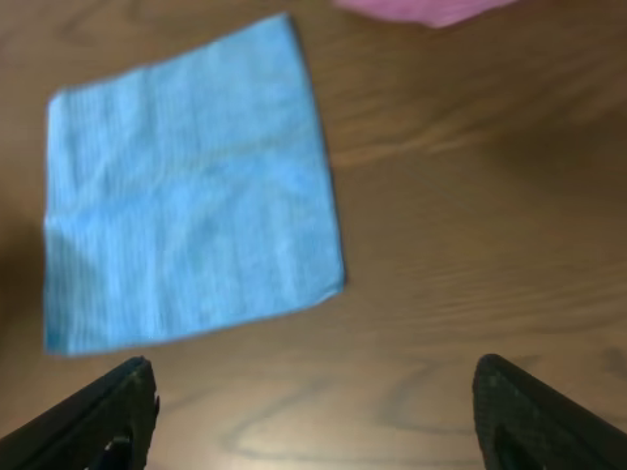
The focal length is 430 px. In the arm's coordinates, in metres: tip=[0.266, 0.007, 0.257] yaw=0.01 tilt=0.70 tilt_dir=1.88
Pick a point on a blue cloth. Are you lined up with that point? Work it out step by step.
Blue cloth: pixel (195, 248)
Spot straight below the gripper: (389, 349)
Offset right in the picture ~ -0.179 m
Offset up in the picture ~ 0.091 m
Picture right, in the arm's axes = (cos(yaw), sin(yaw)) = (cos(0.01), sin(0.01)) = (1.000, 0.010)
Picture up, in the arm's axes = (-sin(yaw), cos(yaw)) = (-0.010, 1.000)
Move = offset right * picture right + offset up * picture up = -0.179 * (1.000, 0.010) + 0.091 * (-0.010, 1.000) = (-0.180, 0.089) m
Goal = tip + move = (0.266, 0.007) + (-0.180, 0.089) = (0.086, 0.096) m
Distance to move = sqrt((-0.180)**2 + 0.089**2) = 0.201 m
Lined up (within 0.02 m)? 0.201 >= 0.02, so no
